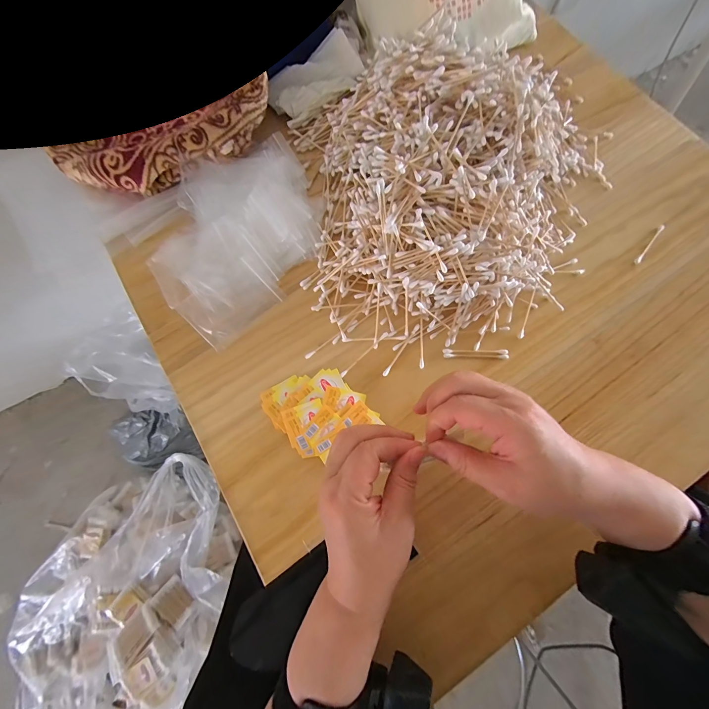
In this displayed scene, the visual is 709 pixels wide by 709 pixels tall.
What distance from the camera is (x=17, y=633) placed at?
588 mm

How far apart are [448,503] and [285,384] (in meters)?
0.21

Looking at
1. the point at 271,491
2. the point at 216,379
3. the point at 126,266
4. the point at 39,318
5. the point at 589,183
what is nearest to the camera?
the point at 271,491

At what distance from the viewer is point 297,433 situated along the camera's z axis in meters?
0.31

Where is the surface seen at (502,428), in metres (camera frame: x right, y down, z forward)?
(0.100, 0.049, 0.204)

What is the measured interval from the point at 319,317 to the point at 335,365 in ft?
0.20

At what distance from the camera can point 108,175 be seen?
1.156ft

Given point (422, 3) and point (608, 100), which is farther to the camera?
point (608, 100)

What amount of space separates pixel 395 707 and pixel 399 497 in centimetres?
13.1

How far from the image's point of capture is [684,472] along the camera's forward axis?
11.92 inches

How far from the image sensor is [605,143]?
0.42 meters

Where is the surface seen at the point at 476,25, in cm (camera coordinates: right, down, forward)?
(16.5, -44.5, 41.1)

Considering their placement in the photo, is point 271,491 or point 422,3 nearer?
point 271,491

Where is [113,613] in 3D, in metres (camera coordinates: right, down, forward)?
(-0.439, 0.473, 0.555)

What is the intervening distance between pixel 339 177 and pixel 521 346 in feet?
1.01

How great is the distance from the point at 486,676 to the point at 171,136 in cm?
111.5

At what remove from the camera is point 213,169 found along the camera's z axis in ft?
1.21

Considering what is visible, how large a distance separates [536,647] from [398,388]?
2.541 ft

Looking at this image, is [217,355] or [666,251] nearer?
[217,355]

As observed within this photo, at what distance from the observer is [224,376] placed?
33.6 cm

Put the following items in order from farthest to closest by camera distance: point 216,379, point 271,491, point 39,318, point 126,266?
point 39,318
point 126,266
point 216,379
point 271,491

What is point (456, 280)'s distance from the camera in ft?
1.06

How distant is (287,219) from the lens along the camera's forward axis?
36.0 centimetres
